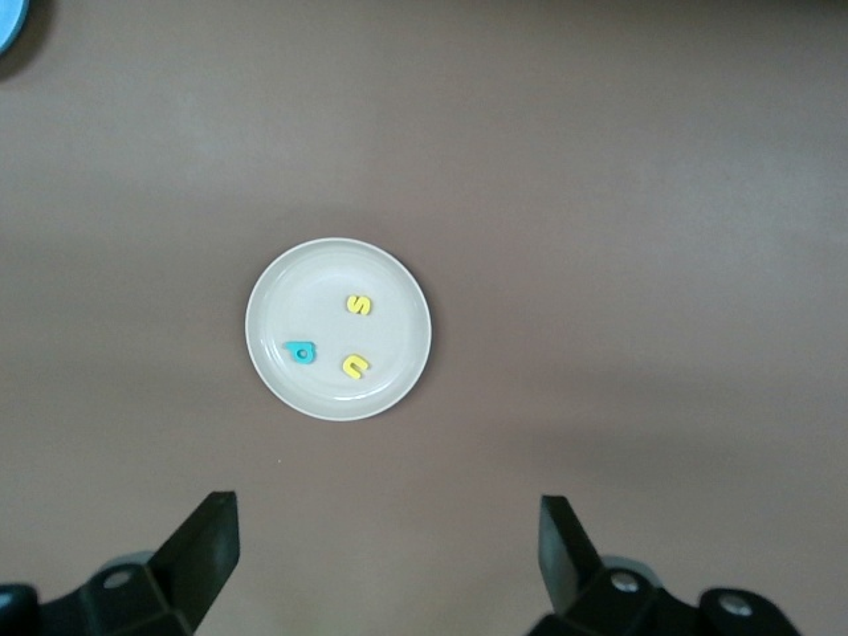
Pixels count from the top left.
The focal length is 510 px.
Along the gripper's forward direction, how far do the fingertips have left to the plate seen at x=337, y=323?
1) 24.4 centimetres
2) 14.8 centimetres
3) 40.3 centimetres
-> 3)
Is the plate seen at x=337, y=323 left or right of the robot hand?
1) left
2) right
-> 1)
